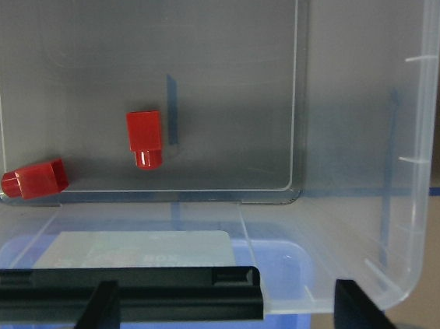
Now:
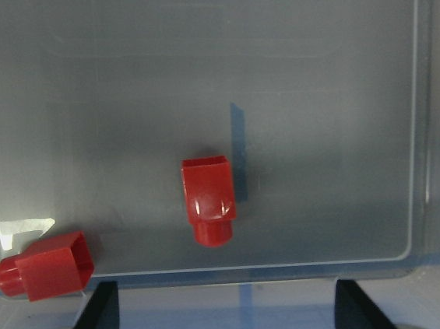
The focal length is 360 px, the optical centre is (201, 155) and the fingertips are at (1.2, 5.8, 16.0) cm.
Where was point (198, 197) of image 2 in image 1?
[136, 134]
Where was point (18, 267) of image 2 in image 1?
[16, 177]
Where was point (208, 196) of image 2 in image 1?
[143, 133]
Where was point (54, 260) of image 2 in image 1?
[40, 171]
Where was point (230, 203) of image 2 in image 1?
[159, 138]
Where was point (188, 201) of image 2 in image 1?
[130, 136]
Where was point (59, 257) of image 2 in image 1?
[43, 169]
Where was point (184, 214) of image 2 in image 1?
[129, 146]
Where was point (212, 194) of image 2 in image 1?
[146, 132]
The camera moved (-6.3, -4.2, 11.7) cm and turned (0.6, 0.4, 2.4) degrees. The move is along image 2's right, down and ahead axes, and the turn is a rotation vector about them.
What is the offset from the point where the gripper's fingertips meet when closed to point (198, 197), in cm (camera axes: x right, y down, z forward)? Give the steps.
Match in image 1: (136, 134)
Lens distortion: small
Corrected for the turn = (136, 134) rotated by (-0.6, -0.4, -2.4) degrees = (133, 141)
Shift in x = 133 − 198 = -65 px
Pixels from centre = 133 − 201 = -68 px
Depth = (focal length × move right − pixels from centre × move ahead) ÷ shift = (360 × (-6.3) − (-68) × 11.7) ÷ (-65) = (-2268 − (-795.6)) ÷ (-65) = -1472.4 ÷ (-65) = 22.7 cm
Right of the camera = (x − centre x) × depth ÷ focal length = (198 − 201) × 22.7 ÷ 360 = -0.2 cm
Down from the camera = (y − centre y) × depth ÷ focal length = (197 − 155) × 22.7 ÷ 360 = 2.6 cm
From the fingertips = (right, down, depth) − fingertips = (-0.2, 2.6, 22.7) − (1.2, 5.8, 16.0) = (-1.4, -3.2, 6.7) cm
Would closing now pinch that exact spot? no
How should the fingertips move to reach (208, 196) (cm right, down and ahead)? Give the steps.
Match in image 1: (143, 133)
Lens distortion: small
Corrected for the turn = (143, 133) rotated by (-0.6, -0.4, -2.4) degrees = (140, 139)
Shift in x = 140 − 208 = -68 px
Pixels from centre = 140 − 201 = -61 px
Depth = (focal length × move right − pixels from centre × move ahead) ÷ shift = (360 × (-6.3) − (-61) × 11.7) ÷ (-68) = (-2268 − (-713.7)) ÷ (-68) = -1554.3 ÷ (-68) = 22.9 cm
Right of the camera = (x − centre x) × depth ÷ focal length = (208 − 201) × 22.9 ÷ 360 = 0.4 cm
Down from the camera = (y − centre y) × depth ÷ focal length = (196 − 155) × 22.9 ÷ 360 = 2.6 cm
From the fingertips = (right, down, depth) − fingertips = (0.4, 2.6, 22.9) − (1.2, 5.8, 16.0) = (-0.8, -3.2, 6.9) cm
Would closing now pinch that exact spot? no
